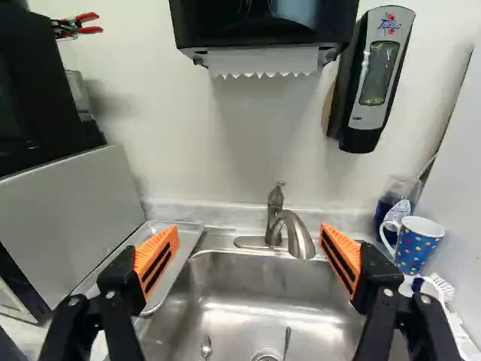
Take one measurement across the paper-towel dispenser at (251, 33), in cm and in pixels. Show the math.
Physical size ≈ 28.8 cm
Edge pixels: (174, 33), (351, 33)
Size in the image = 351 − 174 = 177 px
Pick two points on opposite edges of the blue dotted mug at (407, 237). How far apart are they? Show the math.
Physical size ≈ 13.2 cm
Edge pixels: (393, 257), (422, 217)
Size in the image = √((422 − 393)² + (257 − 217)²) = 49 px
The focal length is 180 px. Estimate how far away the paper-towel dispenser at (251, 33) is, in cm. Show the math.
Distance = focal length × physical size ÷ size in the image = 180 × 28.8 ÷ 177 = 29.3 cm
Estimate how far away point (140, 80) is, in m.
0.527
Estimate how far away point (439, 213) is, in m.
0.451
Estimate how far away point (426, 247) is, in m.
0.430
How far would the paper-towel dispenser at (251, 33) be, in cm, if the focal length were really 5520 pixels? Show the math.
Distance = focal length × physical size ÷ size in the image = 5520 × 28.8 ÷ 177 = 898.2 cm
